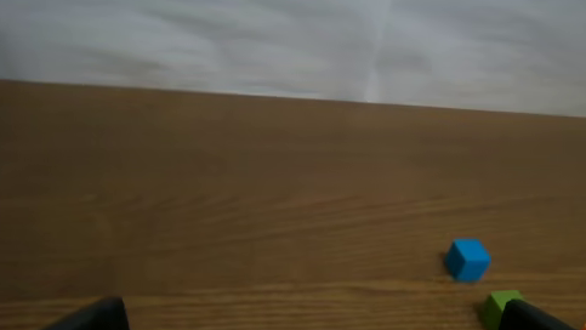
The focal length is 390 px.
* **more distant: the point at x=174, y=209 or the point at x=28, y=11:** the point at x=28, y=11
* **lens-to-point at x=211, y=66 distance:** 61 centimetres
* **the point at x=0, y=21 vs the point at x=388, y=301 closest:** the point at x=388, y=301
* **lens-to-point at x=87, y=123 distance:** 50 centimetres
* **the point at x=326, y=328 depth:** 29 centimetres
